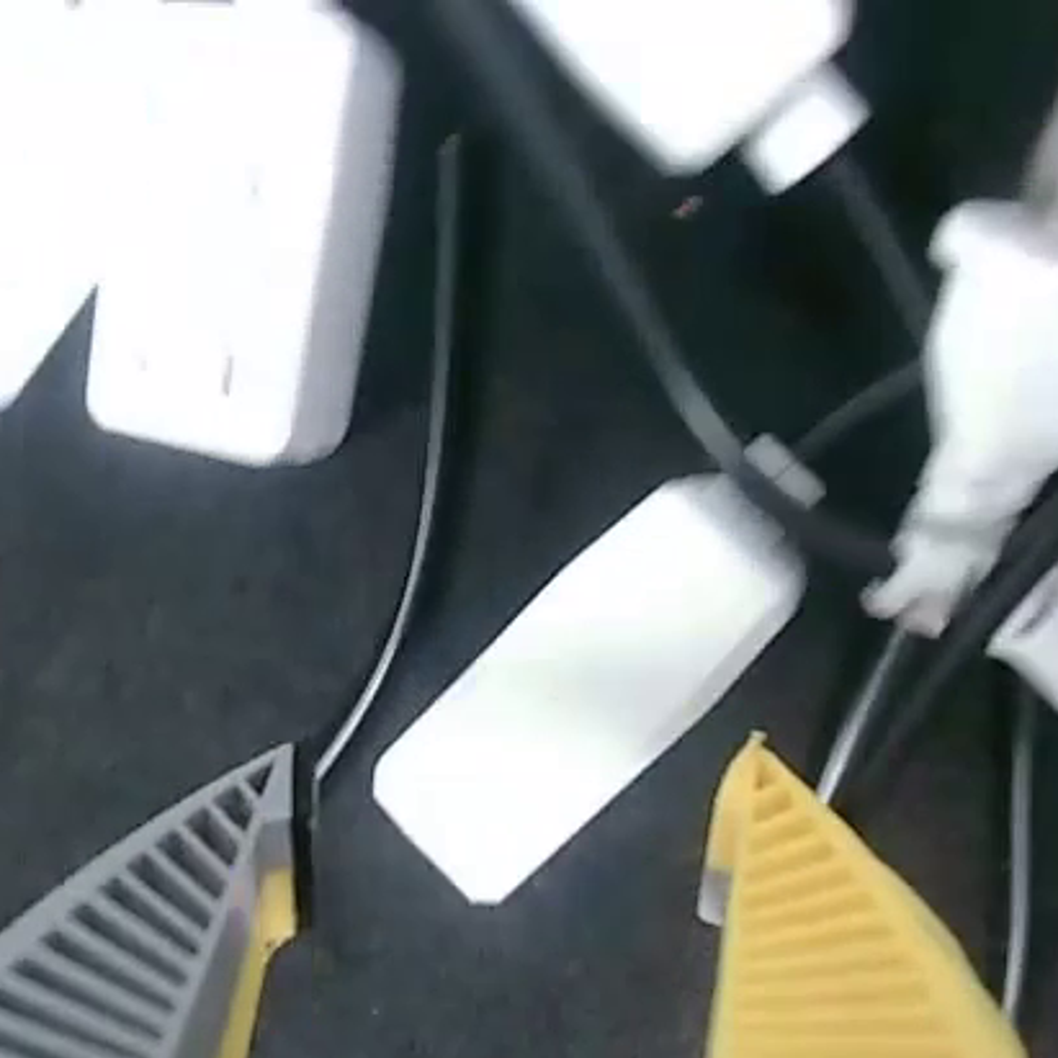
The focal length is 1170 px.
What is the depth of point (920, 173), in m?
0.130
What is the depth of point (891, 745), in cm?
13.1
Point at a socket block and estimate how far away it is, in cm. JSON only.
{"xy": [585, 668], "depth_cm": 12.5}
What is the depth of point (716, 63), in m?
0.114
